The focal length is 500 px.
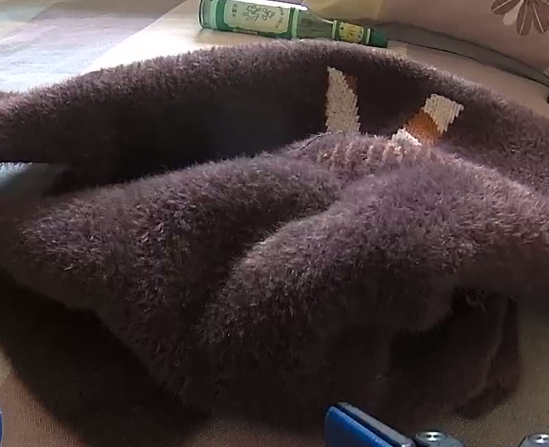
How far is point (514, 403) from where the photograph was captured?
23.2 cm

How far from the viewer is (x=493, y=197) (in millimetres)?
194

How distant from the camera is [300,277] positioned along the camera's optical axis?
0.174 m

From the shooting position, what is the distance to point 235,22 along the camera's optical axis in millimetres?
606

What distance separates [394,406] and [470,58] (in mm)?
530

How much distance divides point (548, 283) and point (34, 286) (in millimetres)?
244

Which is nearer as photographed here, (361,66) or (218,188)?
(218,188)

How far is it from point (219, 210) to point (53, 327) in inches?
4.63

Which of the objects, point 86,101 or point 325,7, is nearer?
point 86,101

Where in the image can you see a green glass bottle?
[269, 18]

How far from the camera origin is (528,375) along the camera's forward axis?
0.246 m

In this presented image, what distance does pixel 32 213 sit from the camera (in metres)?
0.233

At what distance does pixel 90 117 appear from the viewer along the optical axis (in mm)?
316

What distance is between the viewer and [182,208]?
0.708ft

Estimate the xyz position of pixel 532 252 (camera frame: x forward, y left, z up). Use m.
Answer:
(0.196, -0.112, -0.009)

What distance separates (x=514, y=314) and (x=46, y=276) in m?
0.260

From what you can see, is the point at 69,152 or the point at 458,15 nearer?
the point at 69,152

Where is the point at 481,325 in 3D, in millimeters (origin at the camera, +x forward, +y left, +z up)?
(224, -101, -45)
